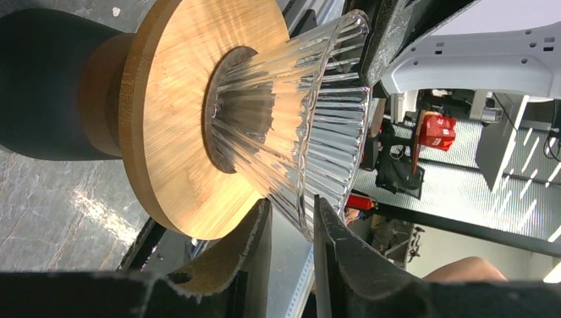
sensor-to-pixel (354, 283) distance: 6.2 centimetres.
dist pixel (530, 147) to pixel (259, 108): 474.8 centimetres.
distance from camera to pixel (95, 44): 18.8 centimetres.
